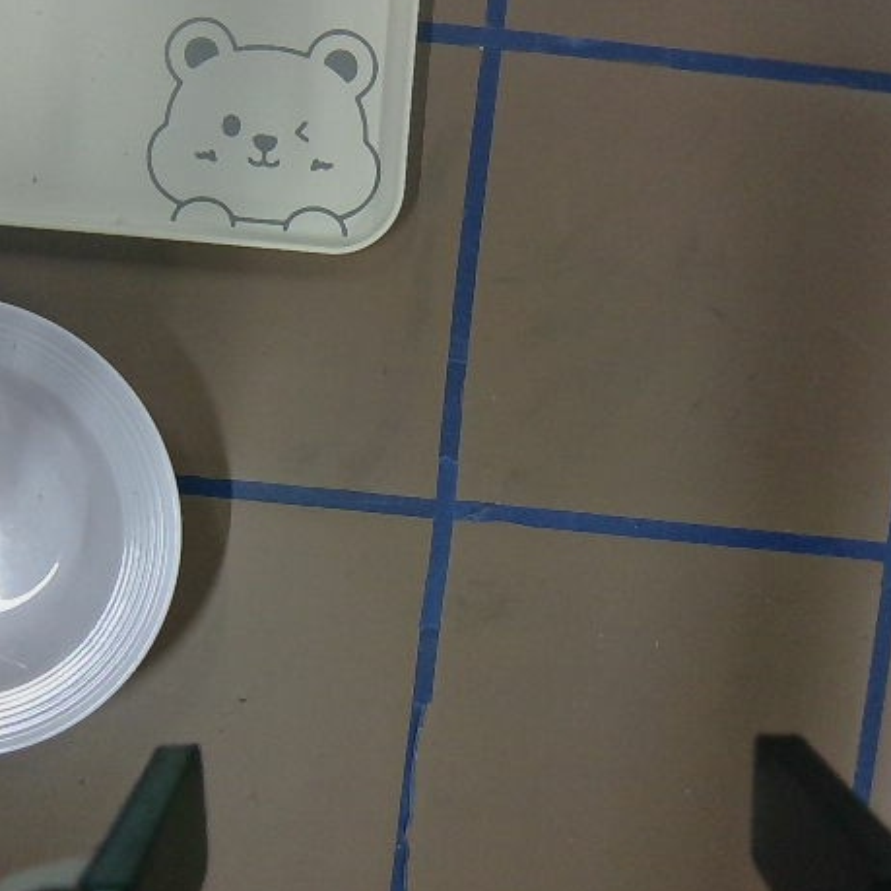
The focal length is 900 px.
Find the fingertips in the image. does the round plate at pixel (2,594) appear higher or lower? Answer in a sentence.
In the image, the round plate at pixel (2,594) appears higher than the fingertips.
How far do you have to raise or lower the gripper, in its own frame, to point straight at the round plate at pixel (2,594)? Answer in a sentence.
The gripper's vertical error to the round plate at pixel (2,594), expressed in its own frame, is 5.7 centimeters down.
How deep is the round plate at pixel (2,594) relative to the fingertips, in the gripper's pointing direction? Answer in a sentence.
The round plate at pixel (2,594) lies ahead of the gripper tips, along the gripper axis, by 29.5 centimeters.
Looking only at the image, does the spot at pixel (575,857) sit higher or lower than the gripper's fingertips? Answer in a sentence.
In the image, the spot at pixel (575,857) appears lower than the gripper's fingertips.
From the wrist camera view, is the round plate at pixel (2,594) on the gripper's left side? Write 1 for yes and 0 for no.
1
